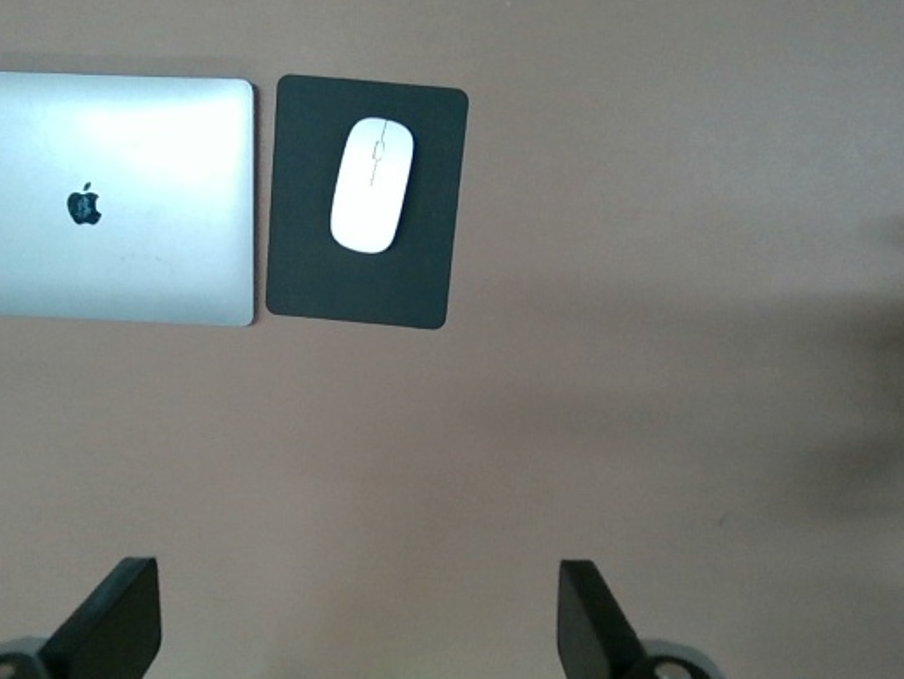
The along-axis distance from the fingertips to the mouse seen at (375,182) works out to 42 centimetres.
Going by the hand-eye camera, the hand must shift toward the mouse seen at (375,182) up.
